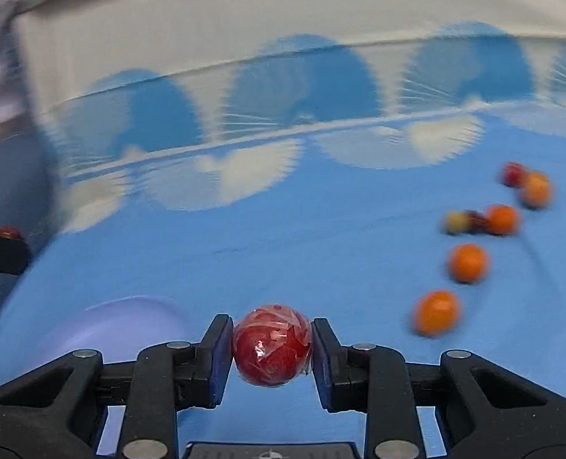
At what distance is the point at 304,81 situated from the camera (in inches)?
27.04

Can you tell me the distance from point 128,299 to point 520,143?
0.578 m

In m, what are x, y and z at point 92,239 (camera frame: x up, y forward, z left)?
(-0.017, 0.628, 0.300)

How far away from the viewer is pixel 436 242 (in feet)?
1.461

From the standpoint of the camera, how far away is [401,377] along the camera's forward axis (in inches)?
3.31

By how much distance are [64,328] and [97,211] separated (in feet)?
1.069

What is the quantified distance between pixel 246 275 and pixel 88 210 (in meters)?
0.397

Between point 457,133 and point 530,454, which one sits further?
point 457,133

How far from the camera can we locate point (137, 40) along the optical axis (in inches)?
26.02

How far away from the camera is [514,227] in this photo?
16.46 inches

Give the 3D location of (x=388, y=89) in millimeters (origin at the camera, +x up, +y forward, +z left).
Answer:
(239, 686, -181)

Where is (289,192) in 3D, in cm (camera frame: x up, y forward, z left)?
(5.3, 60.8, -0.9)

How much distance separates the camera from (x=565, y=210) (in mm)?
422

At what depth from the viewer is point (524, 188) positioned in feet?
1.459

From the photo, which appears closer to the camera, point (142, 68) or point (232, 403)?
point (232, 403)

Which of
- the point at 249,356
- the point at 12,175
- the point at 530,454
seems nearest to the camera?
the point at 530,454

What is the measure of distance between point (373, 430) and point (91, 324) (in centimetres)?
44.0

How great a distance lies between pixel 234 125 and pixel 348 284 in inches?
15.82

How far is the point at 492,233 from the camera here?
0.430m

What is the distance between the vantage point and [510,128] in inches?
23.93

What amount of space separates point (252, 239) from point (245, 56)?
1.093 ft

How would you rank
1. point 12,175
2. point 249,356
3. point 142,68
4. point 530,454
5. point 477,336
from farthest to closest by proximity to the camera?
point 142,68 > point 12,175 > point 477,336 > point 249,356 > point 530,454
